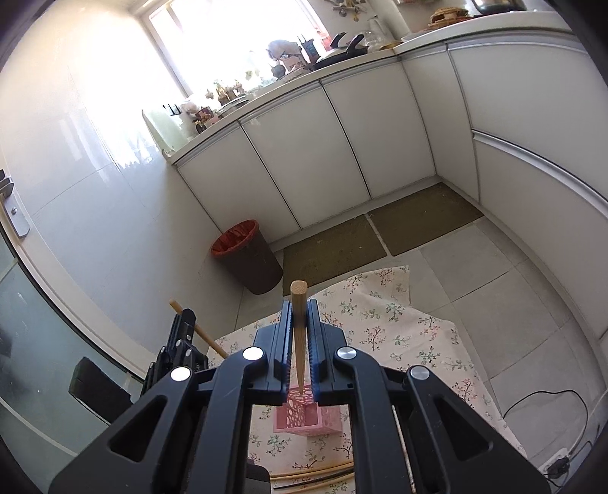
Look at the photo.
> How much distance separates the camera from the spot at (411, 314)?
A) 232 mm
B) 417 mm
B
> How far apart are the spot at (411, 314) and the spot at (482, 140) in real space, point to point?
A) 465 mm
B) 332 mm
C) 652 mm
C
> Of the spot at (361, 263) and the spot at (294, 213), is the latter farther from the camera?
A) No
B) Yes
B
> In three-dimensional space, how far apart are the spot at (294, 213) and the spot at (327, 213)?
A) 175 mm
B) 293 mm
A
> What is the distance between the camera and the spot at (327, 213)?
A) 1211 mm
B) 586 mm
A
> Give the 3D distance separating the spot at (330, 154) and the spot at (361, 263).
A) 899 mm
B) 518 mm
B
